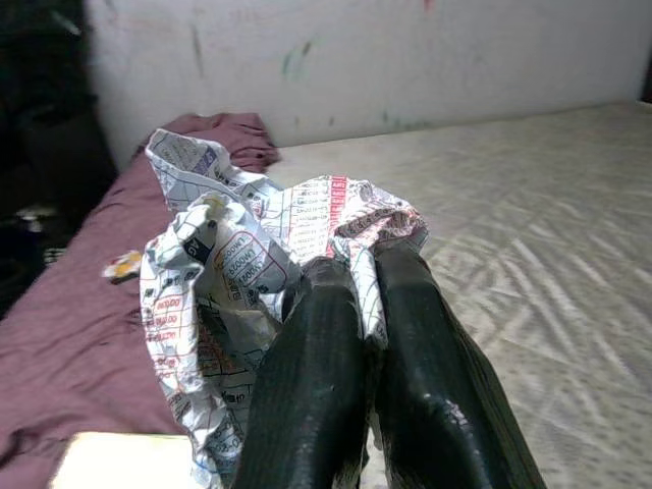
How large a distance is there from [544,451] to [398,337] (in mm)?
488

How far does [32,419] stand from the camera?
480 mm

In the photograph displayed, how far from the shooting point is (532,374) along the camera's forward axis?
525 mm

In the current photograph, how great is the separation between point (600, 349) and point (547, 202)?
0.424 meters

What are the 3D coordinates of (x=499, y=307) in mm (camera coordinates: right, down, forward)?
(266, 101, 636)

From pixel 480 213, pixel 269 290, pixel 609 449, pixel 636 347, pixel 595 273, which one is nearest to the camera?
pixel 269 290

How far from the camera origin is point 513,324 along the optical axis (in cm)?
60.1

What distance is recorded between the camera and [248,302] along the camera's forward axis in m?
0.089

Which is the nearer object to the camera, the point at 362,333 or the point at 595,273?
the point at 362,333

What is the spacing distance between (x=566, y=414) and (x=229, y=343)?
1.703 ft

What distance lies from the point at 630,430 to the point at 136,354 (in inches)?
25.01

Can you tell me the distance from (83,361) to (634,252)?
0.914m

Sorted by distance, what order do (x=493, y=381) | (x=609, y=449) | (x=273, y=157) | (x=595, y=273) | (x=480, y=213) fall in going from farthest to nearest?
(x=273, y=157)
(x=480, y=213)
(x=595, y=273)
(x=609, y=449)
(x=493, y=381)

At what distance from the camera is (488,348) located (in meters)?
0.568

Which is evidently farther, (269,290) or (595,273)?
(595,273)

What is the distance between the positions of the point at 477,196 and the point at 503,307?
376 millimetres

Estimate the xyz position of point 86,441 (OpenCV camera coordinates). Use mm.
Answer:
(-268, 223, 464)

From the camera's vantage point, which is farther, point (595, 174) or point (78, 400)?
point (595, 174)

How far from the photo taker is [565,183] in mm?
944

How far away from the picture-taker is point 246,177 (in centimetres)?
12.3

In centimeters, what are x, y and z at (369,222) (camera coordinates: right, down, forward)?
(1.0, -0.4, 9.4)

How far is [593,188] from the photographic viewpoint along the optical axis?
90.7cm

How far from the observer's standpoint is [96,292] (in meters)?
0.782
